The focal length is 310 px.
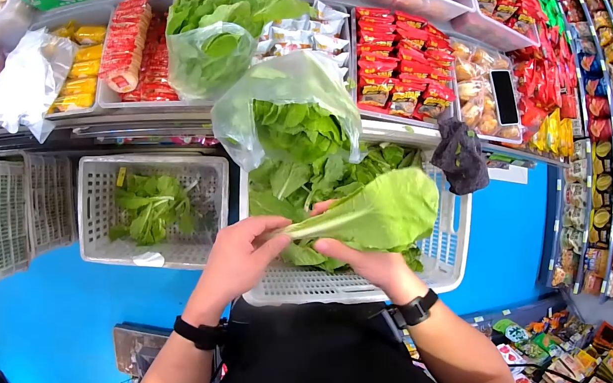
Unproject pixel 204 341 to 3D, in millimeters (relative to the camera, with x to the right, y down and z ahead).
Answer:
(-134, 204, 362)

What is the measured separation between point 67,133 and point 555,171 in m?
3.120

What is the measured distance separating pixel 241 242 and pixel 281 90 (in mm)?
275

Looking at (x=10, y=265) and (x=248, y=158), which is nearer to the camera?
(x=248, y=158)

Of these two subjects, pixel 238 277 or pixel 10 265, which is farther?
pixel 10 265

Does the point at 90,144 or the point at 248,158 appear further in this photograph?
the point at 90,144

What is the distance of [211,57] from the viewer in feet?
1.570

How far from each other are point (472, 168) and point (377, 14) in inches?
17.78

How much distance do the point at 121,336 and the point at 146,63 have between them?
1.368m

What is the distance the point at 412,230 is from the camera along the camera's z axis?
0.363 meters

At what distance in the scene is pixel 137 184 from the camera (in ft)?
3.402

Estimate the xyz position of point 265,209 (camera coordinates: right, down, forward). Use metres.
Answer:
(-0.116, 0.050, 0.869)

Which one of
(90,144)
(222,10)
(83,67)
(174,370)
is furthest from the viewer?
(90,144)

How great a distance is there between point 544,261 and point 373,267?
2.627 metres

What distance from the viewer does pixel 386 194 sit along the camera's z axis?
0.362 meters

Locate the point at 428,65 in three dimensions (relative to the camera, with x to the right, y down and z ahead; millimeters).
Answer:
(326, -328, 708)

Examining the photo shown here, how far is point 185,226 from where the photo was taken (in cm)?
112.0

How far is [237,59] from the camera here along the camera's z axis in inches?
19.82

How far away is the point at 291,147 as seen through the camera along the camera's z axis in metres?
0.587

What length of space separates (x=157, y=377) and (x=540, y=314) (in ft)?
9.676

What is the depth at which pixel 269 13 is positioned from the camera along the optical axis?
0.491 meters

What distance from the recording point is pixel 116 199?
106.0 cm

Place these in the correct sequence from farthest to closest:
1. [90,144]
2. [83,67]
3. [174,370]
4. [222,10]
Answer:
[90,144] → [83,67] → [222,10] → [174,370]
